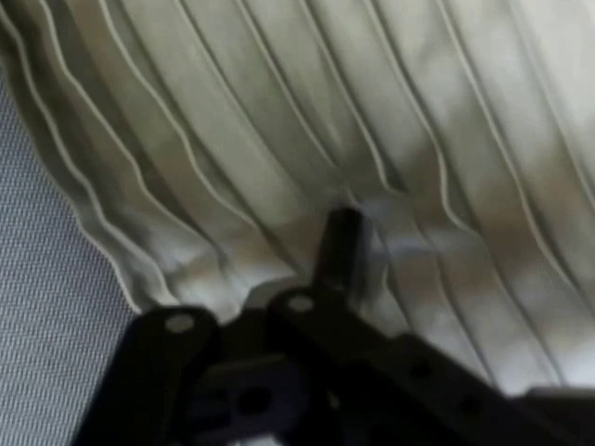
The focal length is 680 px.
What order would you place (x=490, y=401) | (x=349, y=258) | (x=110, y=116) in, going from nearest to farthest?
1. (x=490, y=401)
2. (x=349, y=258)
3. (x=110, y=116)

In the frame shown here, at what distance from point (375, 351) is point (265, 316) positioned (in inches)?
1.19

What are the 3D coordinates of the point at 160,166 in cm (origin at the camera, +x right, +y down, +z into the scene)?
(-3.2, -1.4, 16.8)

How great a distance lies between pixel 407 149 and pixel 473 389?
0.072 m

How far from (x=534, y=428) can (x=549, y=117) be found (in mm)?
81

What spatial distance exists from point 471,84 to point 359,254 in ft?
0.141

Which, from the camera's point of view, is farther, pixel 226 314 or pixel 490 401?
pixel 226 314

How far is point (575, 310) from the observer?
149 millimetres

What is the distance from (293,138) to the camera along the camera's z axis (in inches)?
6.16

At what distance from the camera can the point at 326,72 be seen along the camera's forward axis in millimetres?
148

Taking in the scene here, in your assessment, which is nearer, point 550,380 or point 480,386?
point 480,386

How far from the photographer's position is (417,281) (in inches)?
6.23

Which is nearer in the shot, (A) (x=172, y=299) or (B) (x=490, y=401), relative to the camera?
(B) (x=490, y=401)

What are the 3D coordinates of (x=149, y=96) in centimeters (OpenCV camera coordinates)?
(-3.4, -2.9, 16.4)

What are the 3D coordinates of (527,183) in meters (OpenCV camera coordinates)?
(0.050, -0.009, 0.143)

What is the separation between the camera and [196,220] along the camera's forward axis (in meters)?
0.169

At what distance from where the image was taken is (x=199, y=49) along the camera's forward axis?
0.512 feet

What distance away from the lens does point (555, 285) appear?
0.487ft

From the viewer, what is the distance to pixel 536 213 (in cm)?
14.5

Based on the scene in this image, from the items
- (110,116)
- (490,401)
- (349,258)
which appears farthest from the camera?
(110,116)

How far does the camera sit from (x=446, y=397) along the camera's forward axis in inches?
3.36

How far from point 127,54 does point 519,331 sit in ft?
0.361

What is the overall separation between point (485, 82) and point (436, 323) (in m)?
0.057
